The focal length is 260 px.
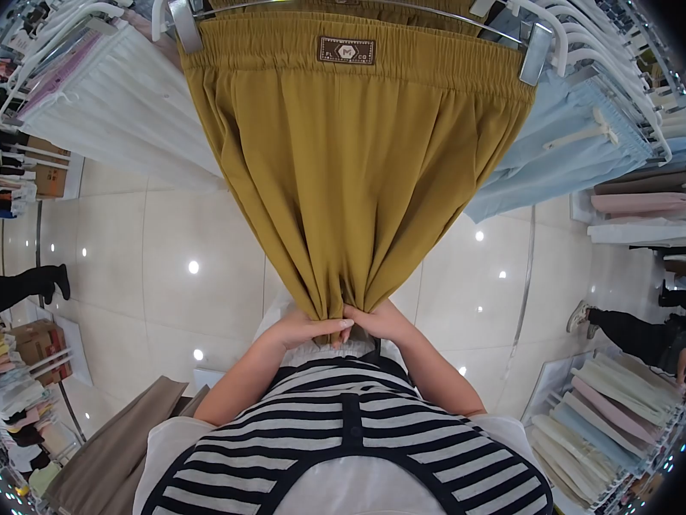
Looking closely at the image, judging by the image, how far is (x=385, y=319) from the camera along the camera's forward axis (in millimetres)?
359

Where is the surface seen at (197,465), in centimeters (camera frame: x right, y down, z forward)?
(-12.0, 18.0, 14.6)

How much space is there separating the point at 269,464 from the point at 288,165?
0.27 metres

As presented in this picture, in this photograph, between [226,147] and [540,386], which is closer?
[226,147]

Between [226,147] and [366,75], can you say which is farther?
[226,147]

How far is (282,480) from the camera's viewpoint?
14.7 centimetres

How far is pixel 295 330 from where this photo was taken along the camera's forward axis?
0.35 metres

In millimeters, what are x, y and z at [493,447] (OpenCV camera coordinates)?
(153, 185, 177)

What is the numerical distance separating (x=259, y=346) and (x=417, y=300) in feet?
3.55

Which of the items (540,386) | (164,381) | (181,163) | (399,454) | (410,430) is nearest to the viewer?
(399,454)

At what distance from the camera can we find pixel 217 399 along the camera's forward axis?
314mm

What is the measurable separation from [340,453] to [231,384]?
8.48 inches

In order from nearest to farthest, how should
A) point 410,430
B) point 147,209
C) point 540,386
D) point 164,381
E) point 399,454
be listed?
1. point 399,454
2. point 410,430
3. point 164,381
4. point 147,209
5. point 540,386

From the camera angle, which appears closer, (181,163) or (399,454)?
(399,454)

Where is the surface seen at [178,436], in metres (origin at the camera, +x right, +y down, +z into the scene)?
(-0.183, 0.206, 0.205)

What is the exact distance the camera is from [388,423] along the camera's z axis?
0.731 feet

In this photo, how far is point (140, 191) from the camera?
45.11 inches

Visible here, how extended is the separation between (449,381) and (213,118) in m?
0.45

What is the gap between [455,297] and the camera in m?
1.29

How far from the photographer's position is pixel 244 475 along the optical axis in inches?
5.74

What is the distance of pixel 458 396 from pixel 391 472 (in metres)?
0.22

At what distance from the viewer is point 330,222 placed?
284 millimetres

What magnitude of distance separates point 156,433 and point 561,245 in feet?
6.49
